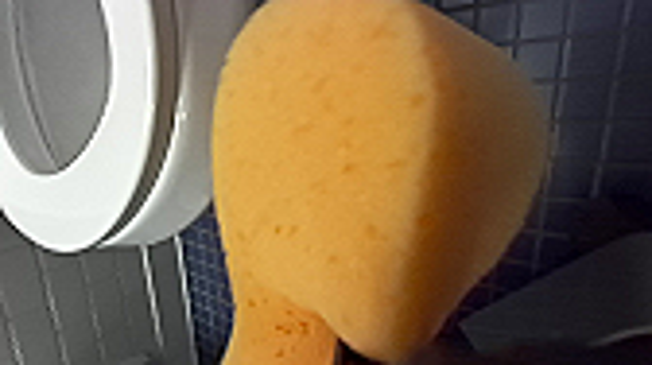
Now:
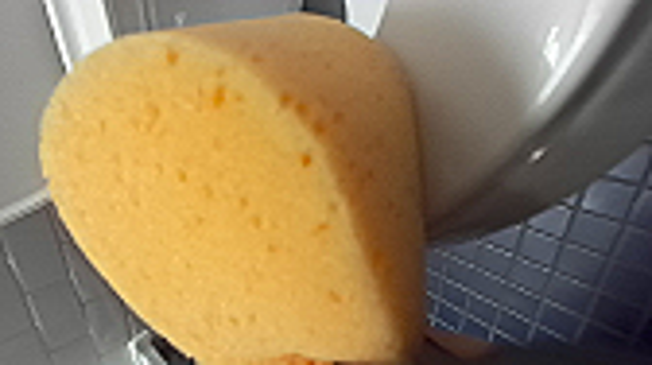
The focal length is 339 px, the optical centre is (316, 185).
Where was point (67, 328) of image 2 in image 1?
out of view
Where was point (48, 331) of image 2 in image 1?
out of view
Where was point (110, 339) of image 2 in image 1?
out of view
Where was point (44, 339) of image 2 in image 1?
out of view
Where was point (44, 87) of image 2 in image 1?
out of view
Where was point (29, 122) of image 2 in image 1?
out of view
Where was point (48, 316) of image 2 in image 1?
out of view
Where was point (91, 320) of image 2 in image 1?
out of view
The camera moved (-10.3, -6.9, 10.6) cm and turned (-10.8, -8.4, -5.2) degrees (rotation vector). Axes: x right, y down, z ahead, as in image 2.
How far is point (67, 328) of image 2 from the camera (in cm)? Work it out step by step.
In image 1: out of view, so can't triangulate
Depth by eye ≈ 72.7 cm
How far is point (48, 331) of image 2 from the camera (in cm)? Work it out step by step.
In image 1: out of view, so can't triangulate
Depth by eye ≈ 70.0 cm
